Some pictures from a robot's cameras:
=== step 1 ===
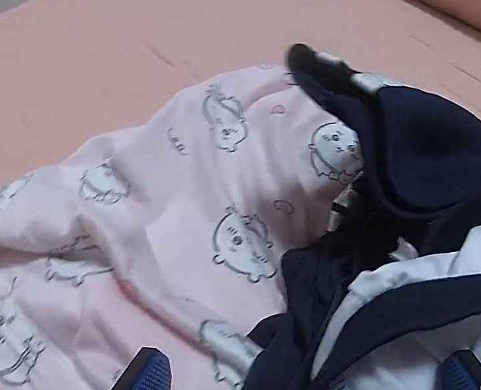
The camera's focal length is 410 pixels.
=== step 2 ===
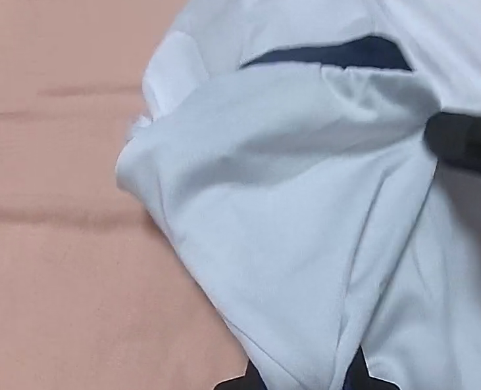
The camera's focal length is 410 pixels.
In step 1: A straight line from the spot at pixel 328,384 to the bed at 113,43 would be 38.7 cm long.
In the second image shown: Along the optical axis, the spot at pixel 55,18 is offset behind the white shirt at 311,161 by 12.2 cm.
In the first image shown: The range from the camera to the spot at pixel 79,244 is 16.5 cm.
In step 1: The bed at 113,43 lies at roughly 38.9 cm from the camera.
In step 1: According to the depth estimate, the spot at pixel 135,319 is 14.4 cm from the camera.
